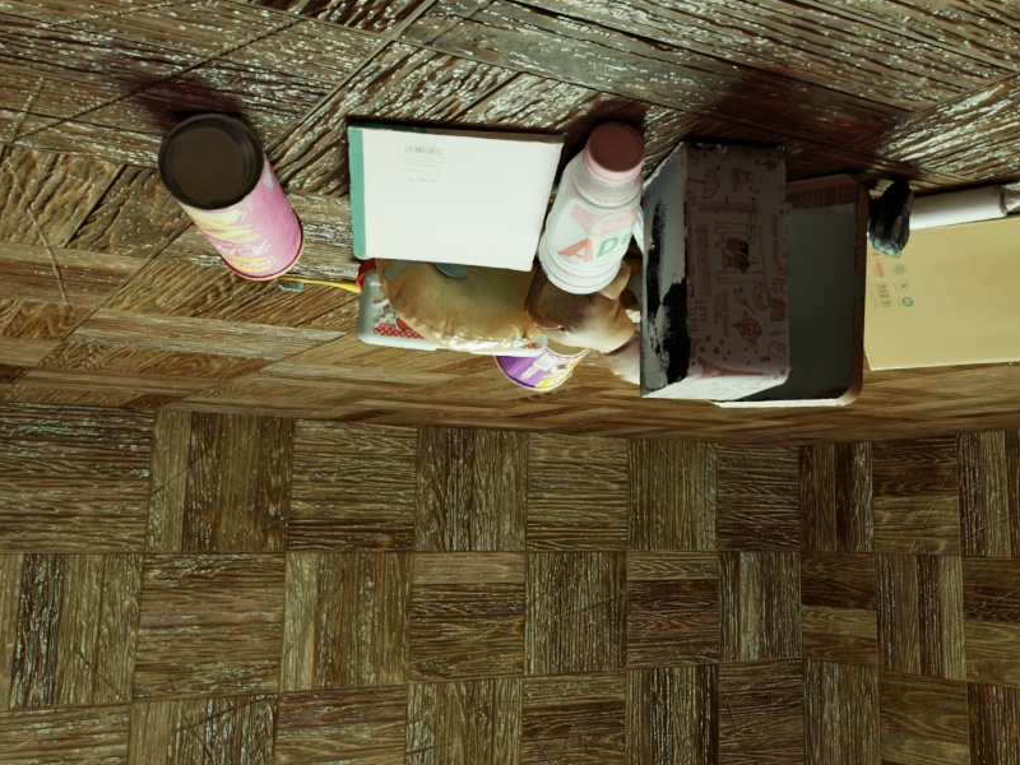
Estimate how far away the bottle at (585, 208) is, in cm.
87.3
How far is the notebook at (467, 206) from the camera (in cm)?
89.7
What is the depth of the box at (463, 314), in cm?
121.9
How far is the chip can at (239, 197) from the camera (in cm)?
87.5
